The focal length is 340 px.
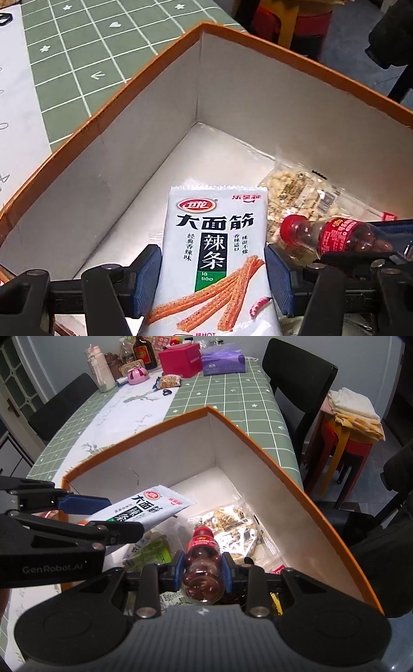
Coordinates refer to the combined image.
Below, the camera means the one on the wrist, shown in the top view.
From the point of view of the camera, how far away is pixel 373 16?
1.908 metres

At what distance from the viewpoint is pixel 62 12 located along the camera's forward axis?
1.450ft

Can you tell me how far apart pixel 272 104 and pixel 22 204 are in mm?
192

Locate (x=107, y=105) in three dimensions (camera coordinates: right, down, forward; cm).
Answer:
(-5.5, -3.5, 18.3)

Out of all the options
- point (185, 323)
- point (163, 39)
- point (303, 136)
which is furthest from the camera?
point (163, 39)

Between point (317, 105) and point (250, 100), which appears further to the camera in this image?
point (250, 100)

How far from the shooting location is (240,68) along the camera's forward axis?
250mm

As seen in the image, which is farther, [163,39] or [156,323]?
[163,39]

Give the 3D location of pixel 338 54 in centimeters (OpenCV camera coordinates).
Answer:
(67.8, -58.8, 160.5)

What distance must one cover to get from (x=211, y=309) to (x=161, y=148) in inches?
6.69

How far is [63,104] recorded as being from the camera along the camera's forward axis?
0.336m

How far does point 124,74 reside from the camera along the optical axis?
1.197 ft

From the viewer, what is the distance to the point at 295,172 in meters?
0.277

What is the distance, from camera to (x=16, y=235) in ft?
0.506

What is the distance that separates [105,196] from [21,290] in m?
0.148

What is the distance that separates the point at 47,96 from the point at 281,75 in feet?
0.830

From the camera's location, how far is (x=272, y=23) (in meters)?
0.886
